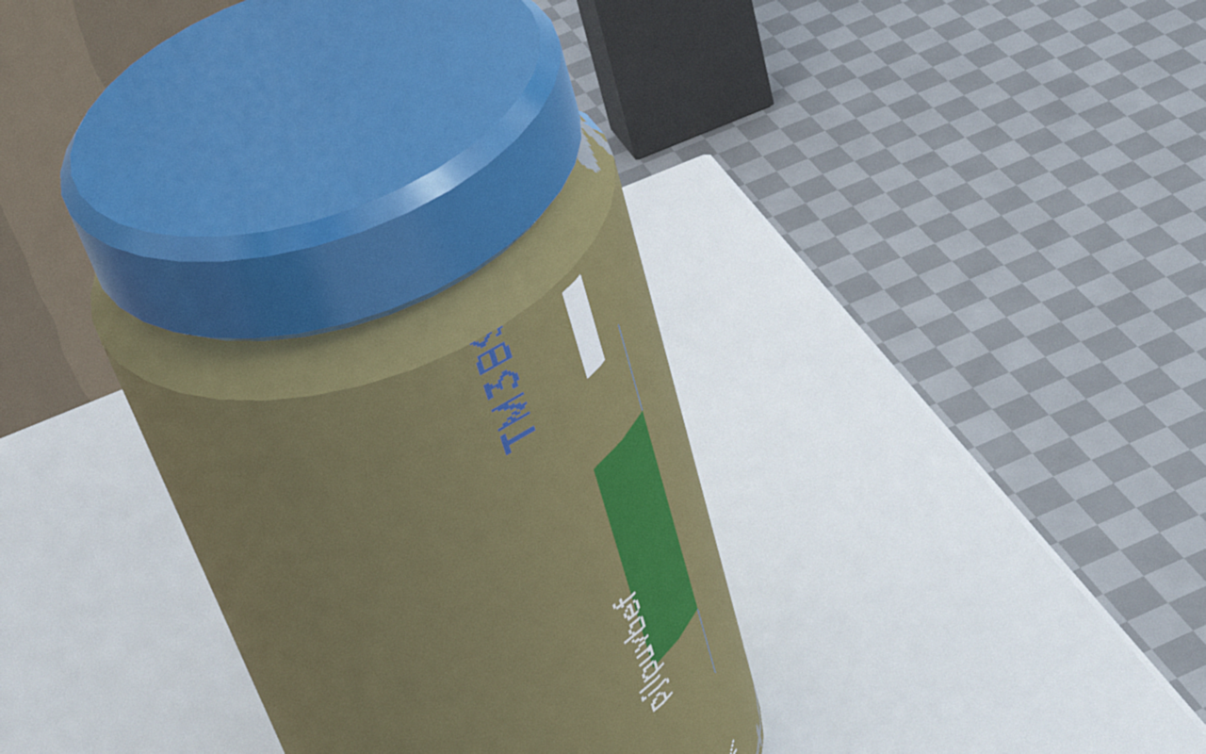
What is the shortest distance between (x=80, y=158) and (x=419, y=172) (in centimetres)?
4.7

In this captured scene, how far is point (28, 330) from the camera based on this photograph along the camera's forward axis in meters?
0.72

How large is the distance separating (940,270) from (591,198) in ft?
5.68

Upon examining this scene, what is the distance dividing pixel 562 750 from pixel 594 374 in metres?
0.05

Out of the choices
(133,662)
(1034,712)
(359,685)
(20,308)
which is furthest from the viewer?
(20,308)

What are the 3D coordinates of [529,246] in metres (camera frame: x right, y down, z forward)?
(-0.009, -0.015, 0.280)

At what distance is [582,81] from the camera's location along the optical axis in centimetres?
237.5

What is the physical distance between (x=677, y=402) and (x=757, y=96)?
1.95 m

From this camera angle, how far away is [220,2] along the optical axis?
690 mm

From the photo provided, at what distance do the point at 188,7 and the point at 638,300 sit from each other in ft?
1.37

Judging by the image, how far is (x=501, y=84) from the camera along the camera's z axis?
27.8cm

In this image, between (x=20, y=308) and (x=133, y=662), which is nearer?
(x=133, y=662)

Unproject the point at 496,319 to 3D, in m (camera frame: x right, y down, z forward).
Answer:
(-0.012, -0.007, 0.275)

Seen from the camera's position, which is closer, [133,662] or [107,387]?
[133,662]

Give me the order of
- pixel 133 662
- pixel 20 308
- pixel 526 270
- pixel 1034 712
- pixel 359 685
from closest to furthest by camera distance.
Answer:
1. pixel 526 270
2. pixel 359 685
3. pixel 1034 712
4. pixel 133 662
5. pixel 20 308

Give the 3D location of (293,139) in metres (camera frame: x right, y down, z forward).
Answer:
(-0.036, -0.028, 0.279)

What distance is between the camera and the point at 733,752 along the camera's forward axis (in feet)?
1.11

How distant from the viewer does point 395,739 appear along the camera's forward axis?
12.16 inches

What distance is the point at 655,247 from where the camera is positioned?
471 mm

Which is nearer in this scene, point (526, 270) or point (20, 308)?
point (526, 270)

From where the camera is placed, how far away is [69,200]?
0.28 metres

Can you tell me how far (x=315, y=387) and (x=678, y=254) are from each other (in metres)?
0.20

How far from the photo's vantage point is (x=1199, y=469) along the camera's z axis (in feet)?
5.69
